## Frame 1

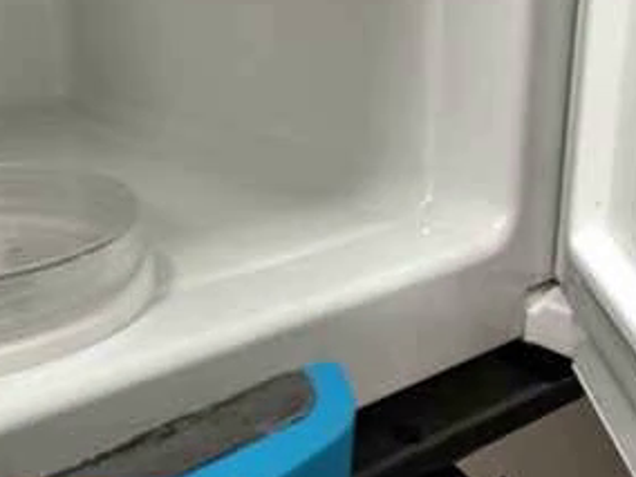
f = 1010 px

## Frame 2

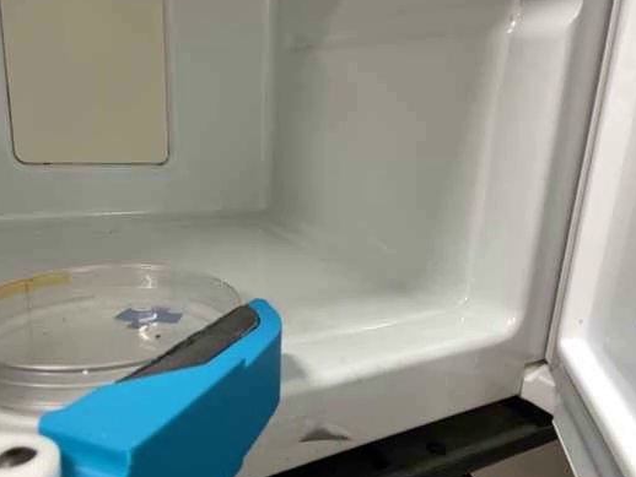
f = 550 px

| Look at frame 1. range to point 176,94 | 39 centimeters. |
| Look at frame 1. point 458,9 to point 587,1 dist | 5 centimeters. |
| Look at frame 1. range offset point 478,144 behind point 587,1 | 5 centimeters. |
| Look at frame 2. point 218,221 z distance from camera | 41 centimeters. |
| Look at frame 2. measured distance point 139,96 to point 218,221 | 10 centimeters. |
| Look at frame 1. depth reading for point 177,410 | 22 centimeters. |
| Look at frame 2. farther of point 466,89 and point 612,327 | Point 466,89. |
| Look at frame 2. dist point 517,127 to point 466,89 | 4 centimeters. |
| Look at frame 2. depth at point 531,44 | 23 centimeters. |
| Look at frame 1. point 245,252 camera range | 28 centimeters. |
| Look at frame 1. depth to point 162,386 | 21 centimeters. |
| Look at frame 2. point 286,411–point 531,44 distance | 17 centimeters. |
